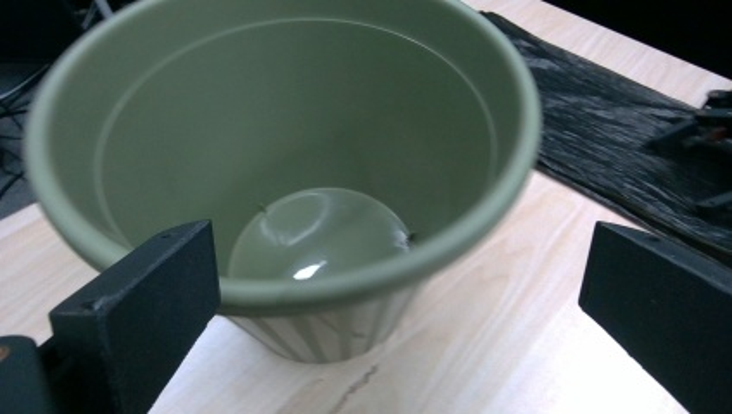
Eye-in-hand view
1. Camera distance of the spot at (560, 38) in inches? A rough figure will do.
21 inches.
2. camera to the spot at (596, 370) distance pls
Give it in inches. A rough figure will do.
11 inches.
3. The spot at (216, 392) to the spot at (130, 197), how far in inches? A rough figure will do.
6 inches.
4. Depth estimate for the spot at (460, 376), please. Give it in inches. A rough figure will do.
11 inches.
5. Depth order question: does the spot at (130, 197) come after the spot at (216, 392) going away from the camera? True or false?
False.
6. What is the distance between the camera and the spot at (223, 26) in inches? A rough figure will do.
9 inches.
